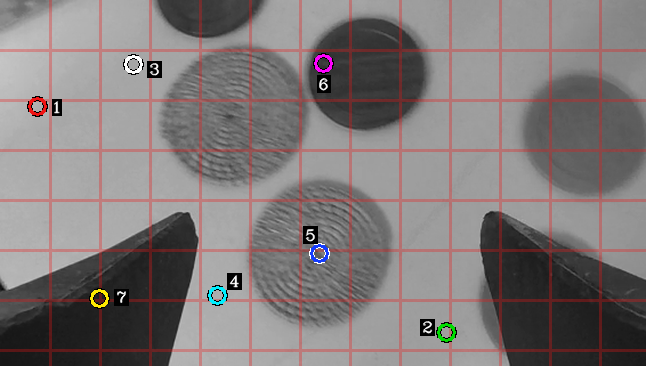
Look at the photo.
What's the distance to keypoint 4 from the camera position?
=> around 35 cm
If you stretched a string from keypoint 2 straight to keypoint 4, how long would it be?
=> around 16 cm
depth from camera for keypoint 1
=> around 39 cm
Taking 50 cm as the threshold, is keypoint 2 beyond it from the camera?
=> nope
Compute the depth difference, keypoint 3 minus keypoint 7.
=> around 29 cm
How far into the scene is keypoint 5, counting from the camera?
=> around 35 cm
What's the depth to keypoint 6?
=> around 37 cm
